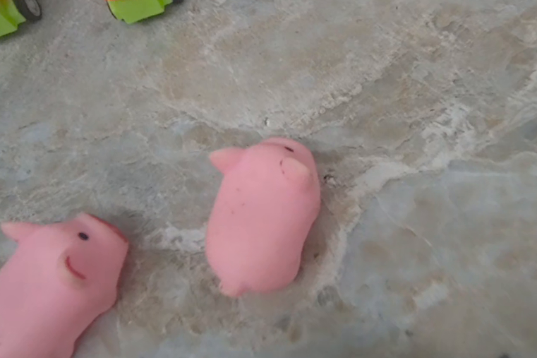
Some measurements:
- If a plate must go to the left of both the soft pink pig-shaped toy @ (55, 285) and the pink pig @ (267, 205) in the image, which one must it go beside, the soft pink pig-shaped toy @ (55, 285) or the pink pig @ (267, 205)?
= the soft pink pig-shaped toy
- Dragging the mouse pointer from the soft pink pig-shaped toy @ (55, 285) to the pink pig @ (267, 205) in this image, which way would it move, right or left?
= right
